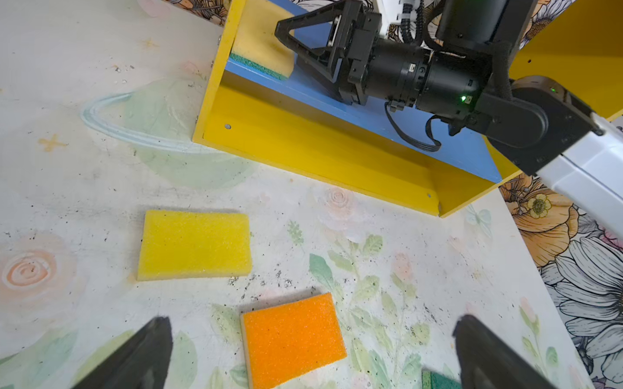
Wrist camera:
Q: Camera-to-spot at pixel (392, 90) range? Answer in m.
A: 0.289
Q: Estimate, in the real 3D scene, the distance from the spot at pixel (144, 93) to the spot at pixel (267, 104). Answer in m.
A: 0.185
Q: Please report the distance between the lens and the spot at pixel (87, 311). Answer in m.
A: 0.278
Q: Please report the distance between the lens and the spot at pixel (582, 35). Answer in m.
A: 0.432
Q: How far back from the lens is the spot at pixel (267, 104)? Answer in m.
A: 0.499
